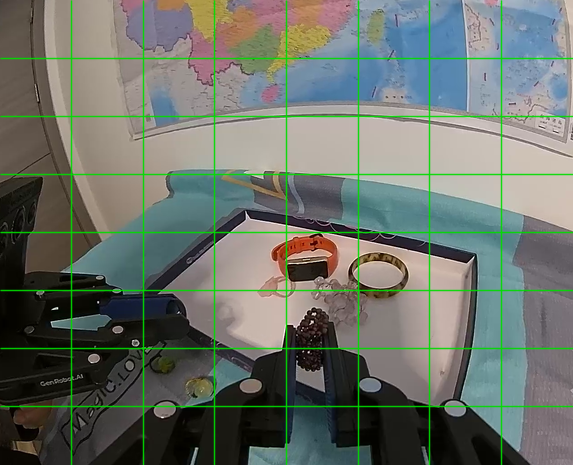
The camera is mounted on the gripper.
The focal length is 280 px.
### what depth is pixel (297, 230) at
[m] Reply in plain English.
I'd say 0.346 meters.

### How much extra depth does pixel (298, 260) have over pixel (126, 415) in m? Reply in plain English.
Roughly 0.104 meters farther from the camera.

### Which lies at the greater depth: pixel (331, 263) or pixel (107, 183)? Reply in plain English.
pixel (107, 183)

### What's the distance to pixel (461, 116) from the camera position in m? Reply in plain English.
Its depth is about 0.258 meters.

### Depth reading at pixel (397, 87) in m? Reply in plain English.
It's about 0.287 meters away.

